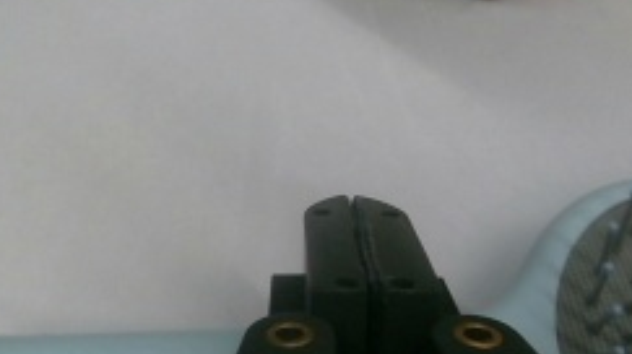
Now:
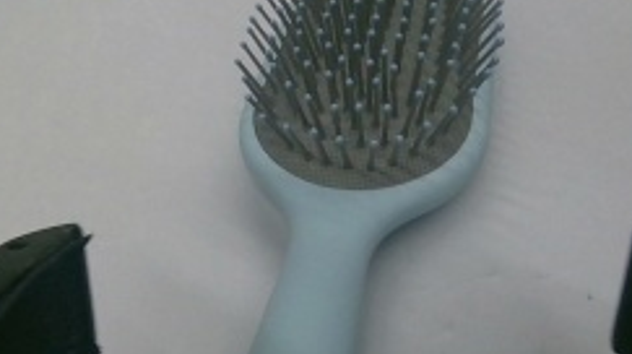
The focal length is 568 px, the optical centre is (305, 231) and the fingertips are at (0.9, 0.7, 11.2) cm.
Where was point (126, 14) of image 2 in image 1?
[330, 109]
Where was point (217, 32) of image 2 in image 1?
[472, 186]
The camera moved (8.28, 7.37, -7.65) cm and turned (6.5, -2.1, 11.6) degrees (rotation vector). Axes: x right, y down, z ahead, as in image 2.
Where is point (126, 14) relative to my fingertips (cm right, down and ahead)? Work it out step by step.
Same point in image 1: (330, 109)
Lens distortion: small
Corrected for the turn = (330, 109) rotated by (-6.5, 2.1, -11.6) degrees = (332, 170)
Parallax in x = 332 − 126 = 206 px
Pixels from centre = 332 − 305 = 27 px
Depth = (focal length × move right − pixels from centre × move ahead) ÷ parallax = (568 × 8.28 − 27 × (-7.65)) ÷ 206 = (4703.04 − (-206.55)) ÷ 206 = 4909.59 ÷ 206 = 23.8 cm
Right of the camera = (x − centre x) × depth ÷ focal length = (126 − 305) × 23.8 ÷ 568 = -7.5 cm
Down from the camera = (y − centre y) × depth ÷ focal length = (14 − 231) × 23.8 ÷ 568 = -9.1 cm
From the fingertips = (right, down, depth) − fingertips = (-7.5, -9.1, 23.8) − (0.9, 0.7, 11.2) = (-8.4, -9.8, 12.6) cm
Is that point where the fingertips would close? no
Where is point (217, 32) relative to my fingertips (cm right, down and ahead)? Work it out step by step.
Same point in image 1: (472, 186)
Lens distortion: small
Corrected for the turn = (472, 186) rotated by (-6.5, 2.1, -11.6) degrees = (488, 215)
Parallax in x = 488 − 217 = 271 px
Pixels from centre = 488 − 305 = 183 px
Depth = (focal length × move right − pixels from centre × move ahead) ÷ parallax = (568 × 8.28 − 183 × (-7.65)) ÷ 271 = (4703.04 − (-1399.95)) ÷ 271 = 6102.99 ÷ 271 = 22.5 cm
Right of the camera = (x − centre x) × depth ÷ focal length = (217 − 305) × 22.5 ÷ 568 = -3.5 cm
Down from the camera = (y − centre y) × depth ÷ focal length = (32 − 231) × 22.5 ÷ 568 = -7.9 cm
From the fingertips = (right, down, depth) − fingertips = (-3.5, -7.9, 22.5) − (0.9, 0.7, 11.2) = (-4.4, -8.6, 11.3) cm
Is that point where the fingertips would close? no
